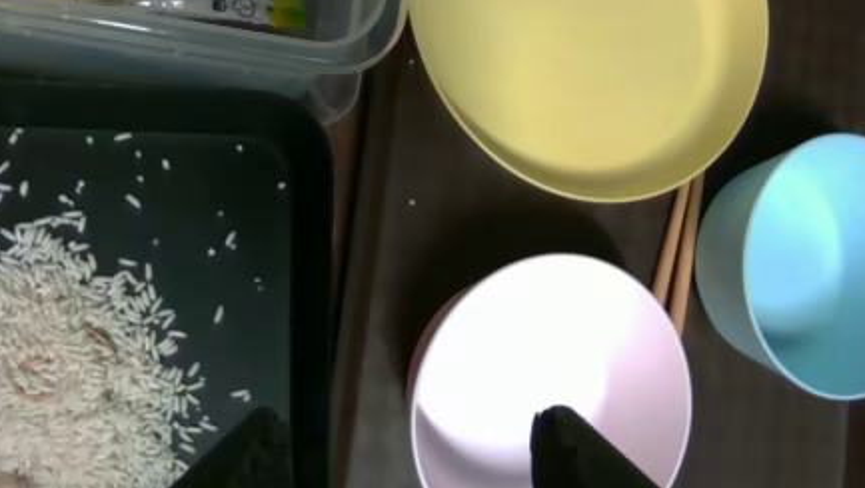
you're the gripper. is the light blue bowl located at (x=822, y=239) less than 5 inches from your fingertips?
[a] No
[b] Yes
a
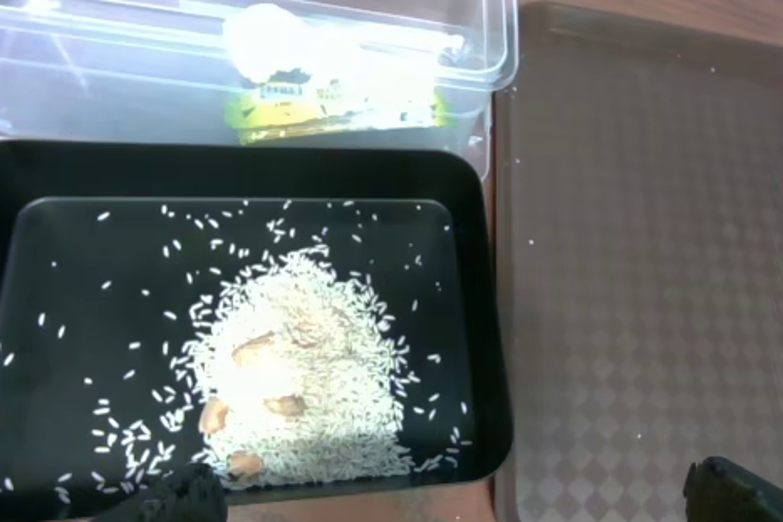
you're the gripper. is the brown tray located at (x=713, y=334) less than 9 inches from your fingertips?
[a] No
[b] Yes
a
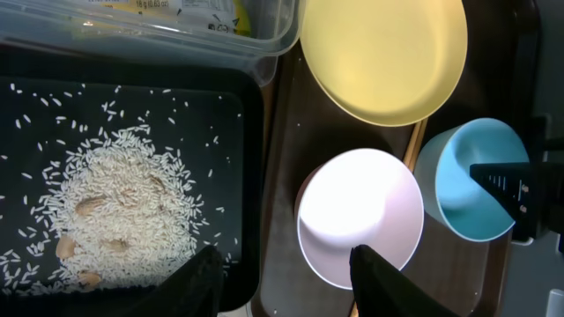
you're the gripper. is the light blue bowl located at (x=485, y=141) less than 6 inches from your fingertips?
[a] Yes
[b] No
b
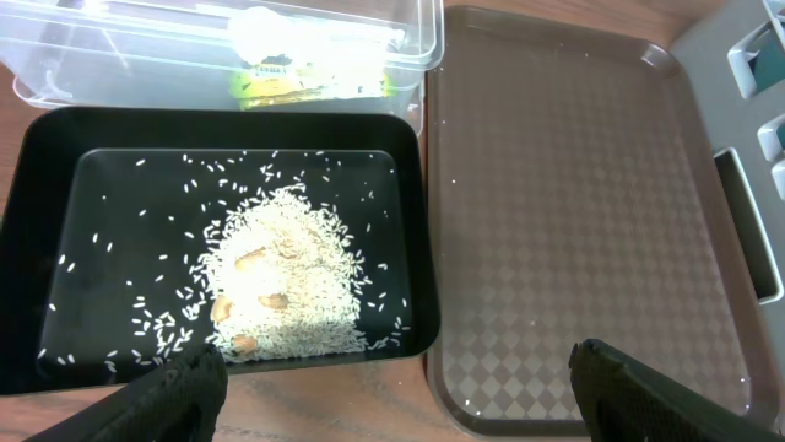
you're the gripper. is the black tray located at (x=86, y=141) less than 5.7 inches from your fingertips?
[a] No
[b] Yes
a
